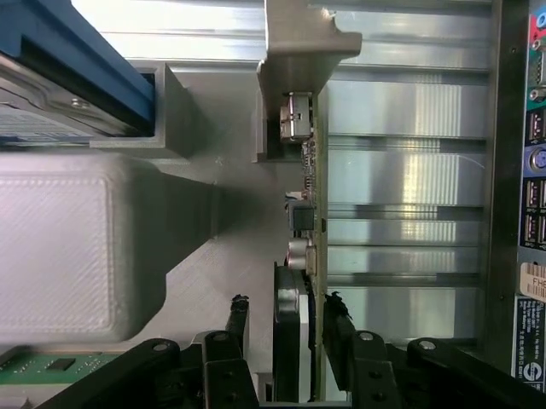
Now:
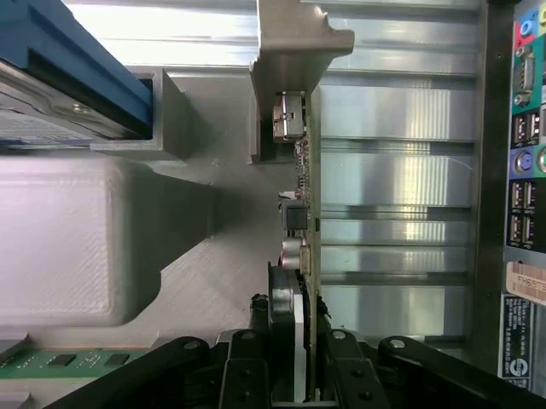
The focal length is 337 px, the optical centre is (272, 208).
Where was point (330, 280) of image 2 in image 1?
[337, 281]
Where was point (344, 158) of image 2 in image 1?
[351, 155]
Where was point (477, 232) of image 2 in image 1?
[489, 232]
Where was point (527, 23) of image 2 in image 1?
[544, 15]
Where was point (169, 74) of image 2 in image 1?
[172, 69]
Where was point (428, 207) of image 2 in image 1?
[438, 206]
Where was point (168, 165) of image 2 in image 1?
[171, 164]
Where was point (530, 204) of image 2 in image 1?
[545, 203]
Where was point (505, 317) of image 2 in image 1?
[519, 320]
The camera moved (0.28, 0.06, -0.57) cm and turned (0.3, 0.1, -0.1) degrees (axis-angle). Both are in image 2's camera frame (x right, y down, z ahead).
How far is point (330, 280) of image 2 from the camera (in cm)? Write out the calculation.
Match in image 1: (337, 281)
Lens distortion: small
With the camera's turn undone = (337, 281) rotated by (-0.3, -0.1, 0.1) degrees = (336, 283)
Disparity in x = 336 − 330 = 6 px, too small to triangulate
Depth ≈ 20.2 cm
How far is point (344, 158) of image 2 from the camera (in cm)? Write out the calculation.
Match in image 1: (351, 155)
Lens distortion: small
With the camera's turn undone = (351, 155) rotated by (-0.3, -0.1, 0.1) degrees = (350, 157)
Disparity in x = 350 − 344 = 6 px, too small to triangulate
Depth ≈ 19.9 cm
